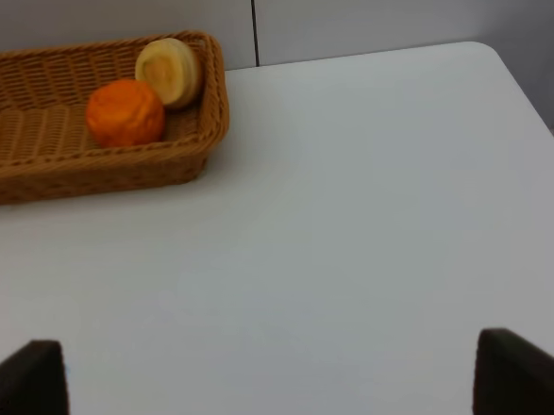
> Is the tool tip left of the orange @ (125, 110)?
no
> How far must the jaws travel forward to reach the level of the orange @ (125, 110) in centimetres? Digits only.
42.8
